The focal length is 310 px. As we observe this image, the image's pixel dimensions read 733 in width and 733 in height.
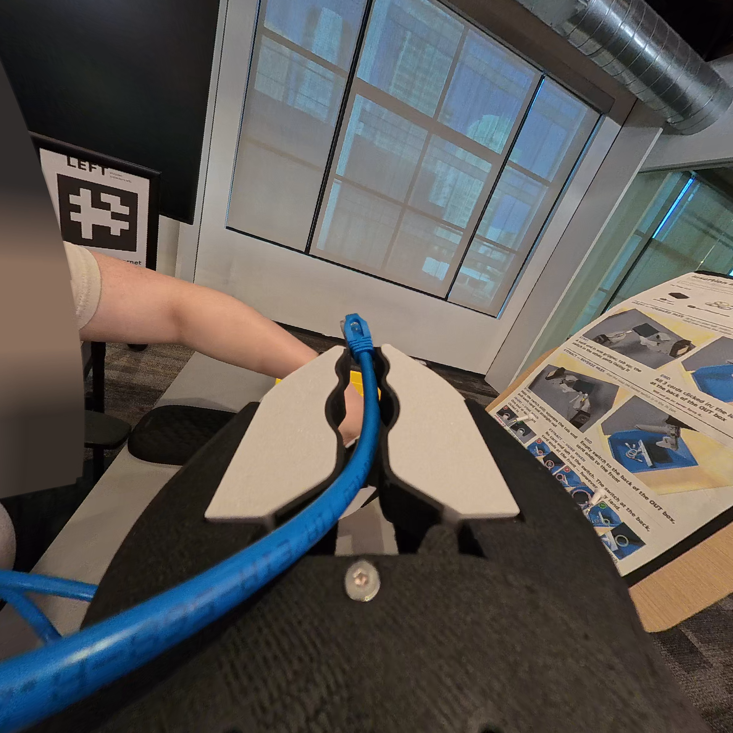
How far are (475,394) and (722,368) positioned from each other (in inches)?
119.59

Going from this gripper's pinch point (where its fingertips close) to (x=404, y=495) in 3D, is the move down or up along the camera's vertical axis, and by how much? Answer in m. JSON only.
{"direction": "down", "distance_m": 0.036}

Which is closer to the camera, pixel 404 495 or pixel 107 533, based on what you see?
pixel 404 495

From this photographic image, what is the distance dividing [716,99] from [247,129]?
135.68 inches

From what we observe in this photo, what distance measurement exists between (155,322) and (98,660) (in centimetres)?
44.6

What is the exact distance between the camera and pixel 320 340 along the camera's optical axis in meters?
3.107

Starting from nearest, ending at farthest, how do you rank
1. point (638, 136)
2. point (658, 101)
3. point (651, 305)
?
point (651, 305)
point (658, 101)
point (638, 136)

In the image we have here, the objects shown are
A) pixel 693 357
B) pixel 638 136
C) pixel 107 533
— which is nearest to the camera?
pixel 107 533

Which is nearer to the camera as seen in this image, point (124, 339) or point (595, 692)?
point (595, 692)

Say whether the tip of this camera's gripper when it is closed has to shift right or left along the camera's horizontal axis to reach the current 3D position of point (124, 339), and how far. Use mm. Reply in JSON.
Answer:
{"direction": "left", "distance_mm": 312}

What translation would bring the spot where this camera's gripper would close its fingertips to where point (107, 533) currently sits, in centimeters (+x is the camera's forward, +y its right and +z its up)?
(20.6, -29.3, -19.7)

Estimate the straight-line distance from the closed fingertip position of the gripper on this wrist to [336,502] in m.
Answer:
0.086

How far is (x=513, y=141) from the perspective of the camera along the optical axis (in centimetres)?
282.7

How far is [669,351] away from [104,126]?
1.748 meters

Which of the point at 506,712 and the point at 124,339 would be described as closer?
the point at 506,712

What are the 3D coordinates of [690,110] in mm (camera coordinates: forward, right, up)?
(2259, 2380, 1880)

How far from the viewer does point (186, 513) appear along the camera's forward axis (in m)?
0.064

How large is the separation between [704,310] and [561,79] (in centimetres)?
341.8

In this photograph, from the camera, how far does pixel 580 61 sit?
2.523 metres

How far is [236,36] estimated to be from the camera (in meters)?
2.135

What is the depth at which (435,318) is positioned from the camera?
337.7 centimetres

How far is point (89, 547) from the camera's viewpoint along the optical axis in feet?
1.093

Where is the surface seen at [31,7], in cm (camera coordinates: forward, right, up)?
(96.2, -104.9, 112.3)

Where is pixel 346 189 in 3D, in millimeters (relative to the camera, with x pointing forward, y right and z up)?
(2744, -182, 1579)

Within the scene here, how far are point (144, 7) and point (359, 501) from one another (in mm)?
1649

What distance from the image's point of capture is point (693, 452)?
33.2cm

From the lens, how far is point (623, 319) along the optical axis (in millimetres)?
479
